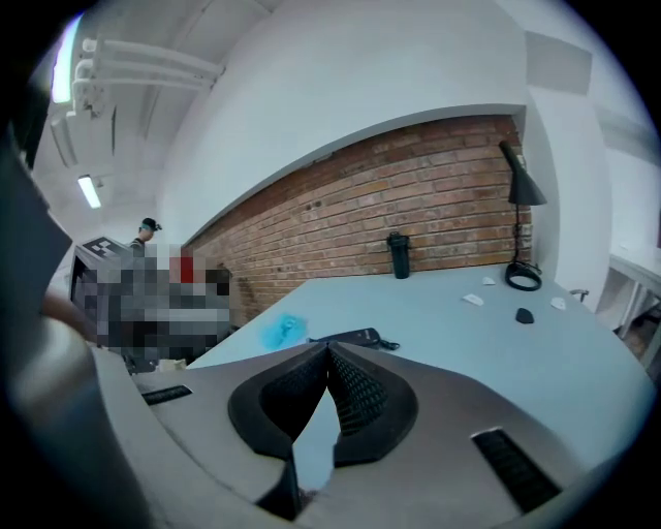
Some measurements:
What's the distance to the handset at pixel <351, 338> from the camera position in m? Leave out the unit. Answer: 0.325
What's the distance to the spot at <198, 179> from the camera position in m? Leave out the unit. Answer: 1.134
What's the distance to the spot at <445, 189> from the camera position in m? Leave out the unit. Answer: 0.533
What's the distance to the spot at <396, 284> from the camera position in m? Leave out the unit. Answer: 0.633
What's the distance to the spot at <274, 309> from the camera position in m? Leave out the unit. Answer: 0.681
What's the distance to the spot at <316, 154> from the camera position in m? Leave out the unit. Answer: 0.647
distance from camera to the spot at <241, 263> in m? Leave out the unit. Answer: 1.345
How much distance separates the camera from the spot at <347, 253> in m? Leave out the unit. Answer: 0.834
